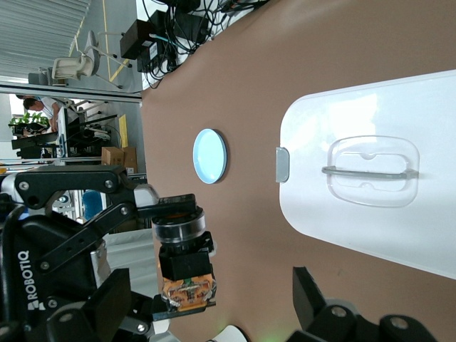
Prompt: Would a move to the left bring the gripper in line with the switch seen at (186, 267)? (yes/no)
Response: Yes

